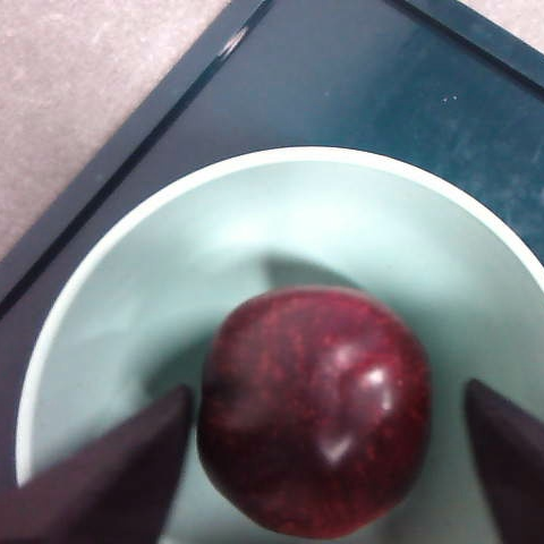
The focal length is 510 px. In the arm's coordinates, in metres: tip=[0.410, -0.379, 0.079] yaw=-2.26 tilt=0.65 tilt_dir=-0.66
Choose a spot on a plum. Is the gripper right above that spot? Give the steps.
Plum: at (316, 452)
Going straight down, the gripper lands at: (334, 396)
Offset right in the image ≈ -0.003 m
Offset up in the image ≈ -0.012 m
Image right, in the arm's axes = (cos(yaw), sin(yaw)) = (cos(-2.26), sin(-2.26)) = (-0.636, -0.772)
Image up, in the arm's axes = (-sin(yaw), cos(yaw)) = (0.772, -0.636)
Move = offset right × image right + offset up × image up = -0.003 × (-0.636, -0.772) + (-0.012) × (0.772, -0.636) = (-0.007, 0.010) m
Target = tip + move = (0.410, -0.379) + (-0.007, 0.010) = (0.403, -0.369) m
Distance to move = √((-0.007)² + 0.010²) = 0.012 m
Lined up (within 0.02 m)? 0.012 < 0.02, so yes
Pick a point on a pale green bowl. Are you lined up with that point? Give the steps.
Pale green bowl: at (300, 228)
Going straight down, the gripper lands at: (334, 396)
Offset right in the image ≈ -0.009 m
Offset up in the image ≈ 0.048 m
Image right, in the arm's axes = (cos(yaw), sin(yaw)) = (cos(-2.26), sin(-2.26)) = (-0.636, -0.772)
Image up, in the arm's axes = (-sin(yaw), cos(yaw)) = (0.772, -0.636)
Move = offset right × image right + offset up × image up = -0.009 × (-0.636, -0.772) + 0.048 × (0.772, -0.636) = (0.043, -0.024) m
Target = tip + move = (0.410, -0.379) + (0.043, -0.024) = (0.453, -0.403) m
Distance to move = √(0.043² + (-0.024)²) = 0.049 m
Lined up (within 0.02 m)? 0.049 ≥ 0.02, so no
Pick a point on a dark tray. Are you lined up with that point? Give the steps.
Dark tray: at (414, 91)
Going straight down, the gripper lands at: (334, 396)
Offset right in the image ≈ 0.029 m
Offset up in the image ≈ 0.111 m
Image right, in the arm's axes = (cos(yaw), sin(yaw)) = (cos(-2.26), sin(-2.26)) = (-0.636, -0.772)
Image up, in the arm's axes = (-sin(yaw), cos(yaw)) = (0.772, -0.636)
Move = offset right × image right + offset up × image up = 0.029 × (-0.636, -0.772) + 0.111 × (0.772, -0.636) = (0.067, -0.093) m
Target = tip + move = (0.410, -0.379) + (0.067, -0.093) = (0.477, -0.472) m
Distance to move = √(0.067² + (-0.093)²) = 0.115 m
Lined up (within 0.02 m)? 0.115 ≥ 0.02, so no
